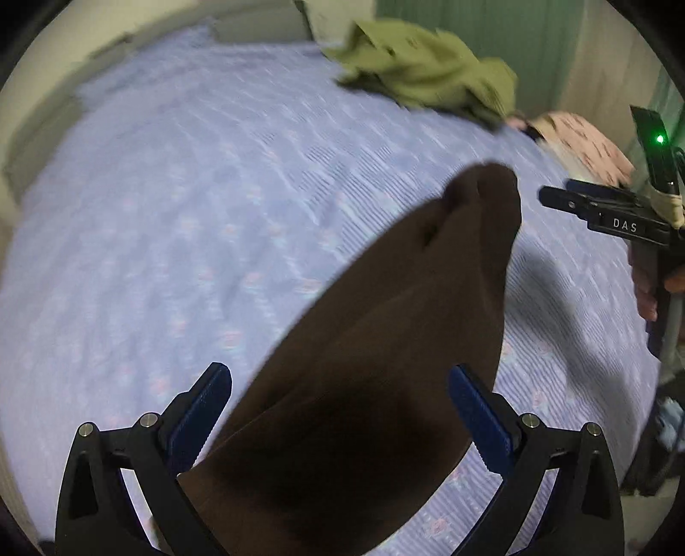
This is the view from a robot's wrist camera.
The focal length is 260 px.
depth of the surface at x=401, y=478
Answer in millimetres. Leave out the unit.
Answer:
156
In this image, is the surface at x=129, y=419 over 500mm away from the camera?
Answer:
no
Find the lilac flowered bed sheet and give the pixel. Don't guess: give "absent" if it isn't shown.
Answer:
x=193, y=214
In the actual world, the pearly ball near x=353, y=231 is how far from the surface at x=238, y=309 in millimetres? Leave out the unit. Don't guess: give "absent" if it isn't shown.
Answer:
absent
